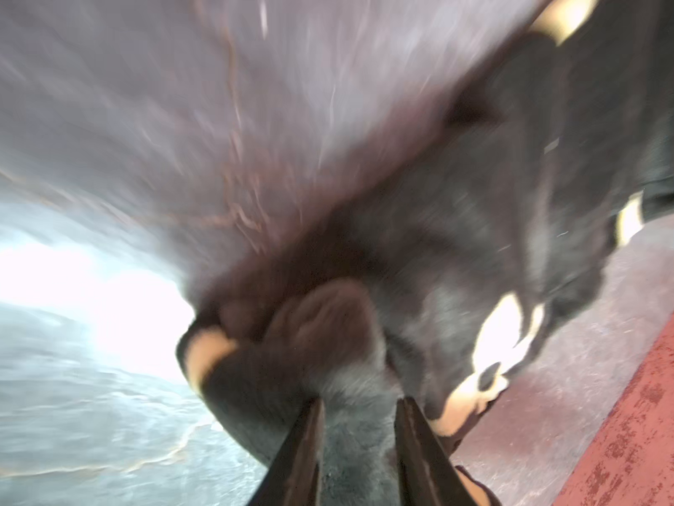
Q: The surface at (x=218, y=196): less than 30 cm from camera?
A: yes
